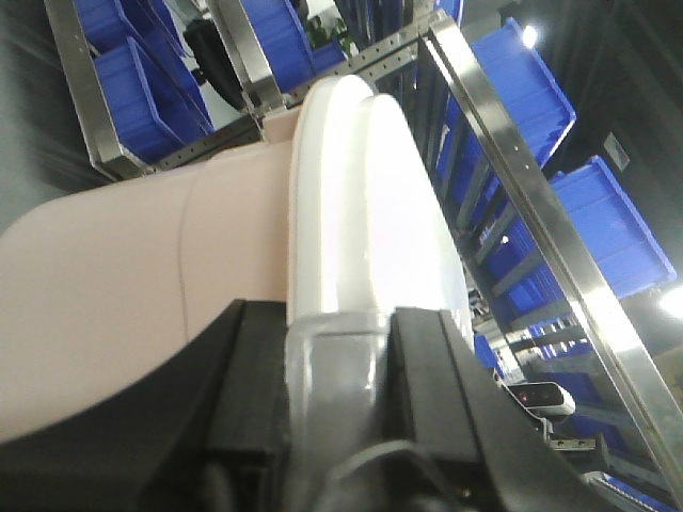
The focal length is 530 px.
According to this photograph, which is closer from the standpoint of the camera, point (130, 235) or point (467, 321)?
point (130, 235)

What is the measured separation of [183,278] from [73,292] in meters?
0.04

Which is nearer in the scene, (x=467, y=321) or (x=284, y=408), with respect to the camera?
(x=284, y=408)

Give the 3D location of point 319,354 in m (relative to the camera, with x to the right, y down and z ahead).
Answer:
(-0.002, 0.023, 0.097)

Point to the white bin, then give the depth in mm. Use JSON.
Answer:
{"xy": [117, 300], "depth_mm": 160}

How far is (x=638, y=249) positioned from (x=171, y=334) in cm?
134.8

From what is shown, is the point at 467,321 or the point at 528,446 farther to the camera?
the point at 467,321

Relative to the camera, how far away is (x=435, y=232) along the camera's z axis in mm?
189

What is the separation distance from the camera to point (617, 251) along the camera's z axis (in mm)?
1267

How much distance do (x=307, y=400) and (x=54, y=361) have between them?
10.6cm

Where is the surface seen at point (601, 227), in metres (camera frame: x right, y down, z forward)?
(0.662, -0.012, 1.292)

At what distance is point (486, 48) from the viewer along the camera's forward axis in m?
1.53

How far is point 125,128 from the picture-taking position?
184.3 centimetres

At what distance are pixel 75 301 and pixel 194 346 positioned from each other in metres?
0.09

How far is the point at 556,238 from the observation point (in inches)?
49.79

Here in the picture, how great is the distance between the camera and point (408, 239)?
0.15m

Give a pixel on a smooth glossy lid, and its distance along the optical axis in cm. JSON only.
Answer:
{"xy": [363, 203], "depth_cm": 12.0}

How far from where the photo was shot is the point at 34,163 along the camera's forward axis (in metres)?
2.09

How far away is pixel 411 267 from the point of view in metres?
0.14
